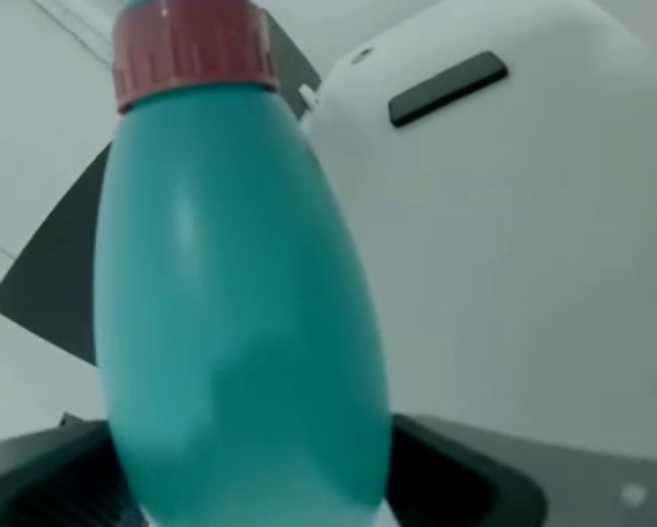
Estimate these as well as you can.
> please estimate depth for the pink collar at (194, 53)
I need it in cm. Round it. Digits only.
5
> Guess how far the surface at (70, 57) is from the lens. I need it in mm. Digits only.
467
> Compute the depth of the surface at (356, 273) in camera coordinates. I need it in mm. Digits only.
64
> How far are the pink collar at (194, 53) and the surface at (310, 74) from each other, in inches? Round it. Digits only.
30
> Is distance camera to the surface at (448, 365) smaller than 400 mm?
Yes.
